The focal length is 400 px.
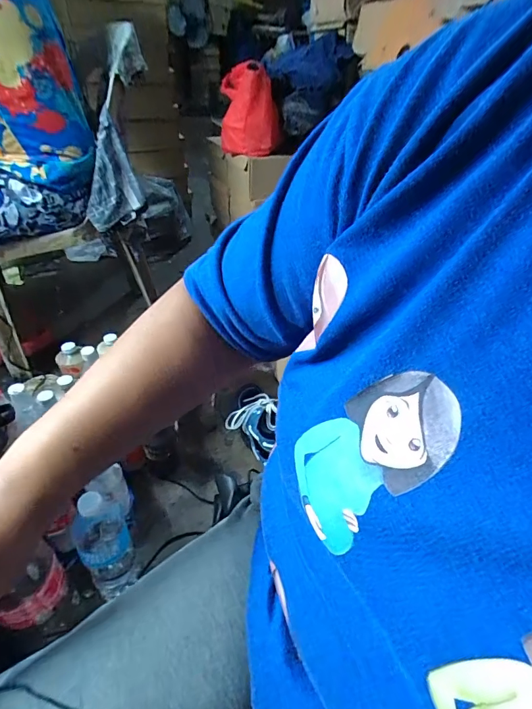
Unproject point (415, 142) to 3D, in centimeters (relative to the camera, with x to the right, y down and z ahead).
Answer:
(6.2, -8.9, 16.7)

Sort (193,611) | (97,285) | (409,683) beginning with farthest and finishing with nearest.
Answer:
(97,285), (193,611), (409,683)

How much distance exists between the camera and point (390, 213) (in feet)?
0.57

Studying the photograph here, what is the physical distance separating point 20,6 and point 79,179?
0.31 meters

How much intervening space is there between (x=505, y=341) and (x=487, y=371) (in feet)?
0.04

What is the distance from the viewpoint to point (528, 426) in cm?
13.4

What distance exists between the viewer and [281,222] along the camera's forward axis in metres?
0.24

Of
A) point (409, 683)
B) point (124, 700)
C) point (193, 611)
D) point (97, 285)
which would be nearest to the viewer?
point (409, 683)

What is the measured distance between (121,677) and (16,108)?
932 millimetres

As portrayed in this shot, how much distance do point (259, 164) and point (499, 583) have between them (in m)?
1.02

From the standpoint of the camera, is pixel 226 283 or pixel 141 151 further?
pixel 141 151

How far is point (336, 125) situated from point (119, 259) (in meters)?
1.59

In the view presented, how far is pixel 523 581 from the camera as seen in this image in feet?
0.41

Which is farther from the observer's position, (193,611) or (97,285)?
(97,285)

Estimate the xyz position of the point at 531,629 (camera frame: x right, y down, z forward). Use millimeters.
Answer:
(81, 84, 122)

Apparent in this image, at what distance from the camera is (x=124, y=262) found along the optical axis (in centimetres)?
163.2

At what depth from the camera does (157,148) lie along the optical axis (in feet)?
6.20

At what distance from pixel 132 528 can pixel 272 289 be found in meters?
0.69

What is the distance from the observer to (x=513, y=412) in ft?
0.45

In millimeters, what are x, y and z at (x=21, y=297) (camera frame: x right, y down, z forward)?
(-896, -209, 1462)

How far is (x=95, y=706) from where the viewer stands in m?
0.25

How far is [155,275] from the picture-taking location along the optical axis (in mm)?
1522

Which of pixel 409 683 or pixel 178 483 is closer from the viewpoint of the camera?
pixel 409 683
